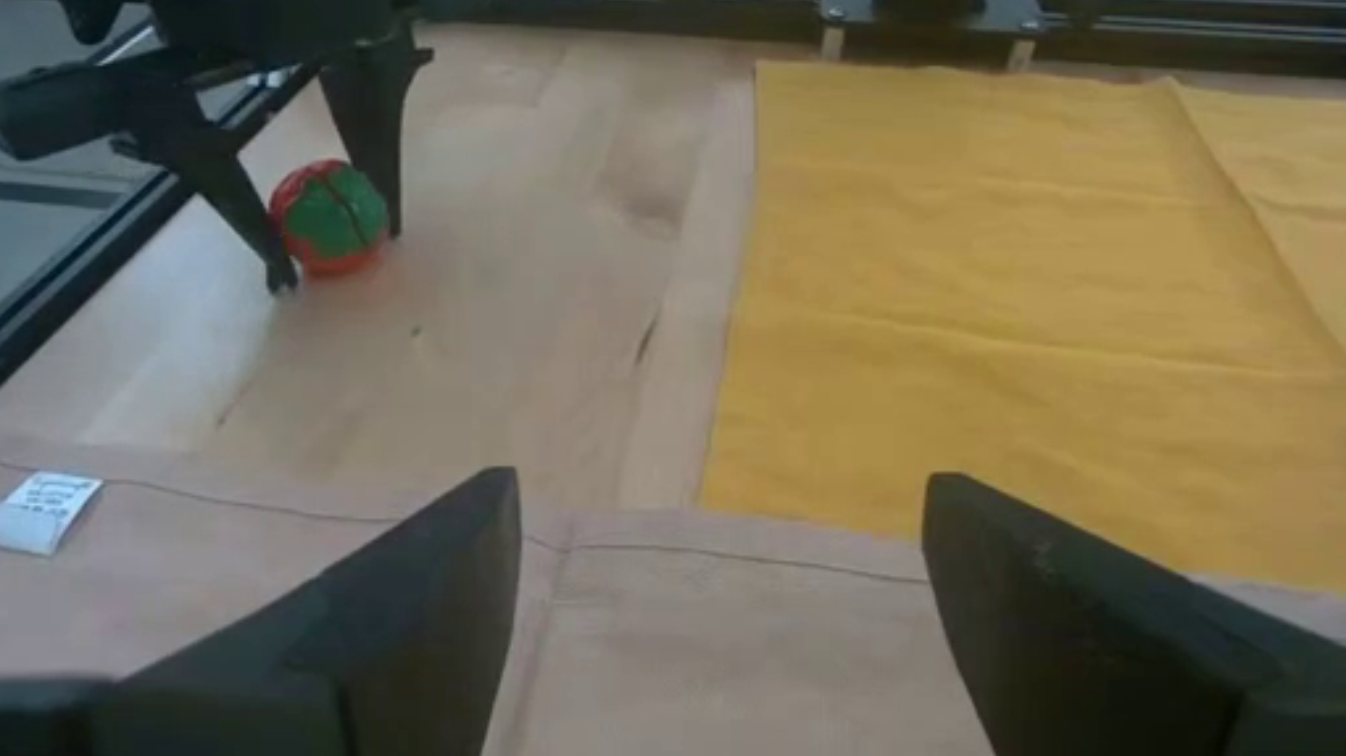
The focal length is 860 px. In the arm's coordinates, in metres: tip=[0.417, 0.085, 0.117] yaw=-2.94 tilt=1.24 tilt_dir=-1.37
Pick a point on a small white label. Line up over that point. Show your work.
Small white label: pixel (27, 520)
Where the gripper would land: below the picture
Error right in the picture ≈ -0.199 m
Error up in the picture ≈ 0.102 m
Picture right, in the arm's axes = (cos(yaw), sin(yaw)) = (cos(-2.94), sin(-2.94)) = (-0.980, -0.200)
Picture up, in the arm's axes = (-sin(yaw), cos(yaw)) = (0.200, -0.980)
Move = error right · picture right + error up · picture up = -0.199 · (-0.980, -0.200) + 0.102 · (0.200, -0.980) = (0.215, -0.060) m
Goal = tip + move = (0.417, 0.085) + (0.215, -0.060) = (0.632, 0.025) m
Length of the move = √(0.215² + (-0.060)²) = 0.223 m
Lined up before moving (within 0.02 m)? 0.223 ≥ 0.02, so no
